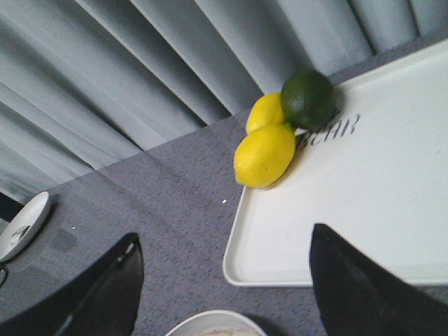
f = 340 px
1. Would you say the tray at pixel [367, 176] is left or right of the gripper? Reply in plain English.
To bring the tool in line with the tray, nudge it right.
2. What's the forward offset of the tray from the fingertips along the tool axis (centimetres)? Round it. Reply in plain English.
In the pointing direction, the distance still to close between the jaws and the tray is 22 cm.
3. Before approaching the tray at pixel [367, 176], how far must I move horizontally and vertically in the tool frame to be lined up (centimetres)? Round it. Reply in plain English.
To line the gripper up with the tray at pixel [367, 176] in its own frame, it should move 14 cm to the right and 7 cm down.
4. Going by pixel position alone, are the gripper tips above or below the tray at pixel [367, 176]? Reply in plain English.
In the photo, the gripper tips are below the tray at pixel [367, 176].
